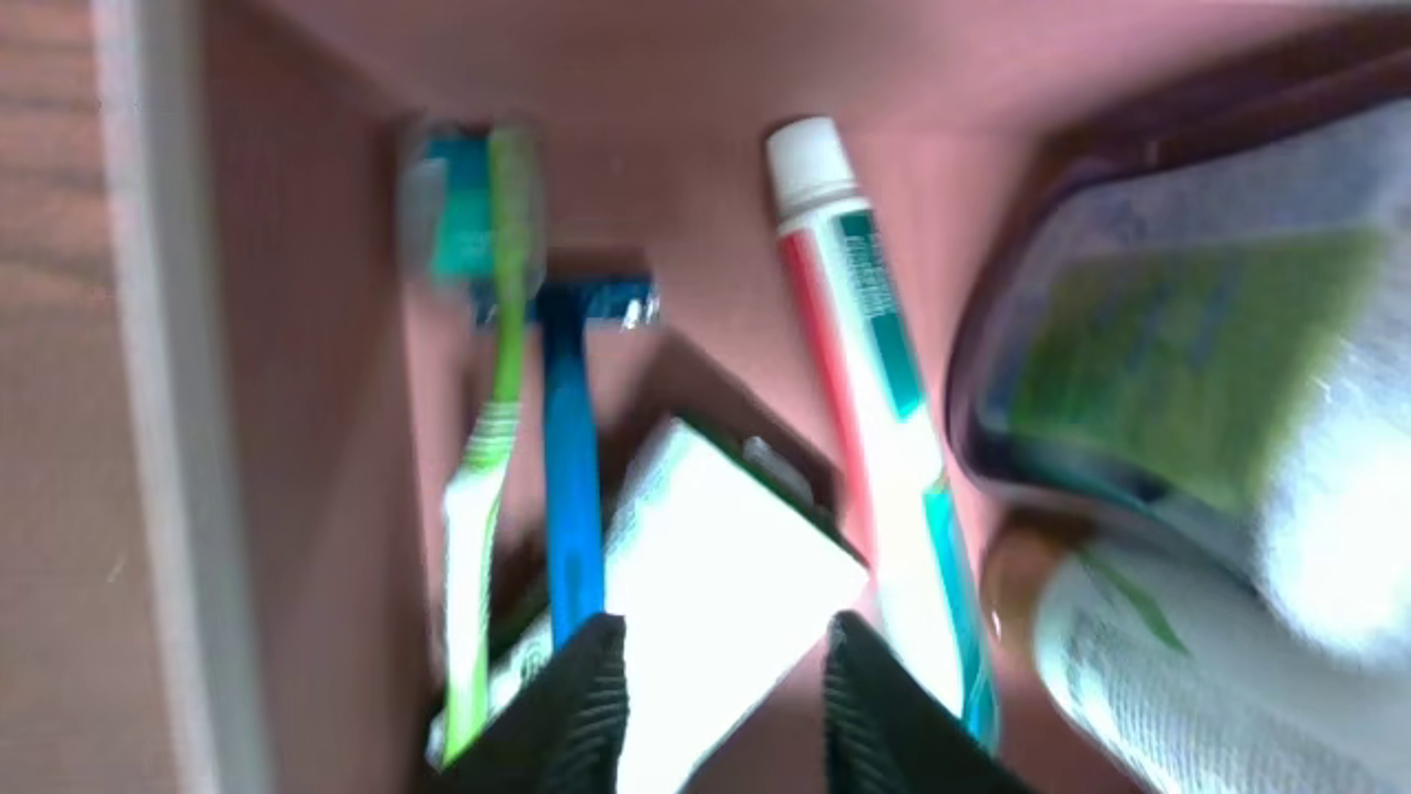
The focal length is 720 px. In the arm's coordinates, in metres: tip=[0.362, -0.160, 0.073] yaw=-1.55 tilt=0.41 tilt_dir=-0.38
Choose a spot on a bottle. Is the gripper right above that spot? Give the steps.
Bottle: at (1222, 709)
Where the gripper would land: (662, 541)
Error right in the picture ≈ 0.088 m
Error up in the picture ≈ -0.018 m
Picture right, in the arm's axes = (cos(yaw), sin(yaw)) = (cos(-1.55), sin(-1.55)) = (0.021, -1.000)
Picture up, in the arm's axes = (-sin(yaw), cos(yaw)) = (1.000, 0.021)
Move = error right × picture right + error up × picture up = 0.088 × (0.021, -1.000) + (-0.018) × (1.000, 0.021) = (-0.016, -0.088) m
New position = tip + move = (0.362, -0.160) + (-0.016, -0.088) = (0.346, -0.248) m
Distance to move = √((-0.016)² + (-0.088)²) = 0.089 m
Lined up (within 0.02 m)? 0.089 ≥ 0.02, so no
